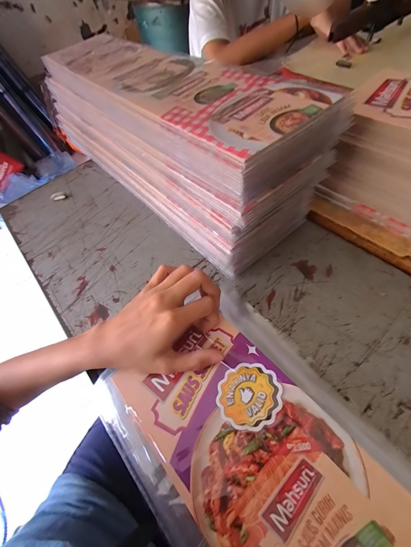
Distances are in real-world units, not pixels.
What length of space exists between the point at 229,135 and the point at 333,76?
558 mm

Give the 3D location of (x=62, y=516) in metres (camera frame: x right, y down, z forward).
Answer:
(-0.202, 0.345, 0.359)

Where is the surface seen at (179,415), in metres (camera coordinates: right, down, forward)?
(-0.023, 0.126, 0.225)

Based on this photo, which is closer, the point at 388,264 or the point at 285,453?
the point at 285,453

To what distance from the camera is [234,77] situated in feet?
0.958

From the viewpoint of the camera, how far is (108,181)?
19.48 inches

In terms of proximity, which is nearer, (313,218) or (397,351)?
(397,351)

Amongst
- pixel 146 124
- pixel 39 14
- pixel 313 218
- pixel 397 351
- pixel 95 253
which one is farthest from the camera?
pixel 39 14

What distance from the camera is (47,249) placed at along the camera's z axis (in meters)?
0.413

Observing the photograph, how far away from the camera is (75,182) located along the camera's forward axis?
20.03 inches

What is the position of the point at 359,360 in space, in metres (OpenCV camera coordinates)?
(0.155, 0.087, 0.255)

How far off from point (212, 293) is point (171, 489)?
16.5cm

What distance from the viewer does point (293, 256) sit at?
33.6 cm

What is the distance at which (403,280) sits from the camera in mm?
297

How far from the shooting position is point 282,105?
0.238 m

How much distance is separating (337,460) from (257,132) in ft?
0.876

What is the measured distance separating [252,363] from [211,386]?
43 mm

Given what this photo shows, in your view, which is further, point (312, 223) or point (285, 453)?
point (312, 223)

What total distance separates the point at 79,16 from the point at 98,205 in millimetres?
2395

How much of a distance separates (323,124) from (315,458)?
27.6 cm

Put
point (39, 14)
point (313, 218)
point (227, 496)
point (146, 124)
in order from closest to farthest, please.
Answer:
1. point (227, 496)
2. point (146, 124)
3. point (313, 218)
4. point (39, 14)

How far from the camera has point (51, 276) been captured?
0.379 meters

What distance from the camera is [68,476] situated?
424 mm
